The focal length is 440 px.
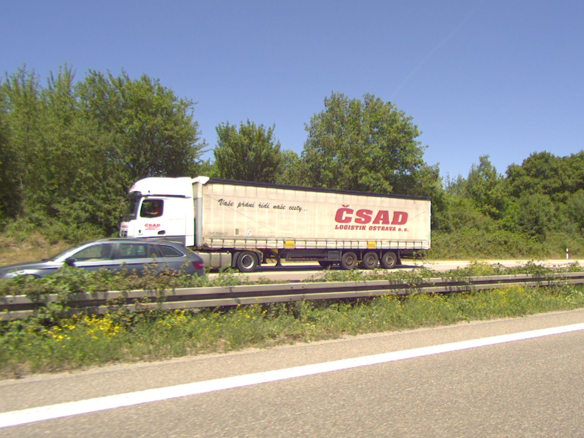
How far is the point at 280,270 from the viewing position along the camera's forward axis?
12198 mm

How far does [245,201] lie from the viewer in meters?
19.8

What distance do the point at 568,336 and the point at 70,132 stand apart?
27938mm

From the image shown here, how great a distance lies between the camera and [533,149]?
63.8 metres

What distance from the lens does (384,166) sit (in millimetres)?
43427

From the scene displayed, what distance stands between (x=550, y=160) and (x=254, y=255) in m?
62.8

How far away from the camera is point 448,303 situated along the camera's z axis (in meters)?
8.57

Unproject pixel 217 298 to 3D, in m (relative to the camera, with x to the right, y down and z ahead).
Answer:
(-1.16, 1.21, 6.88)

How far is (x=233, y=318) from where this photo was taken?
6608 mm

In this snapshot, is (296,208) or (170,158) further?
(170,158)

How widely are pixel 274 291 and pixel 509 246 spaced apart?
141 feet

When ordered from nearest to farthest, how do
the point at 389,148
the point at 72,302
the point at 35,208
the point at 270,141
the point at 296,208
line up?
1. the point at 72,302
2. the point at 296,208
3. the point at 35,208
4. the point at 270,141
5. the point at 389,148

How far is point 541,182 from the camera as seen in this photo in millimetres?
60396

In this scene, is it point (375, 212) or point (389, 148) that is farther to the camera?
point (389, 148)

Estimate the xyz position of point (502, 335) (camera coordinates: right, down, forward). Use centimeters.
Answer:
(329, 175, 668)

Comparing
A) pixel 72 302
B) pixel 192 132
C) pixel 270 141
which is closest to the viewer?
pixel 72 302

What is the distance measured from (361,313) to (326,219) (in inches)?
549

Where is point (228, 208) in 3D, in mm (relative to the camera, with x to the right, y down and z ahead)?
(-2767, -438, 19388)

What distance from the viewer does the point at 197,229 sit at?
742 inches

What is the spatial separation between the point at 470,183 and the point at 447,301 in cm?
4785

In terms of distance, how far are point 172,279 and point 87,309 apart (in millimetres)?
1243

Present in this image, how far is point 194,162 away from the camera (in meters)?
33.7

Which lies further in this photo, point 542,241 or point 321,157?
point 542,241
